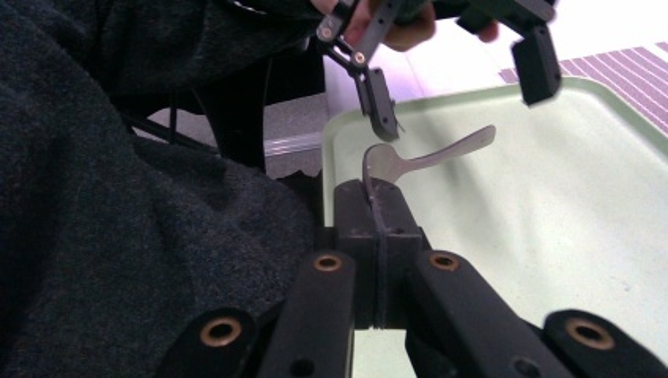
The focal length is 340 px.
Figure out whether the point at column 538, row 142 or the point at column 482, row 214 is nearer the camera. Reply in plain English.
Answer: The point at column 482, row 214 is closer to the camera.
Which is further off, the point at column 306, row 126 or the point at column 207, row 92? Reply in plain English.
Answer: That would be the point at column 306, row 126.
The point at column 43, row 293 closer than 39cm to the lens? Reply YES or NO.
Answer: YES
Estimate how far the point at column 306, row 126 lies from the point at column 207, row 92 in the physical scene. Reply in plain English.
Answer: 109cm
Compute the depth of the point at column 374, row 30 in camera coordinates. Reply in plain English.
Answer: About 19cm from the camera.
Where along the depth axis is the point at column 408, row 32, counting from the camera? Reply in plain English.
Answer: Close to 21cm.
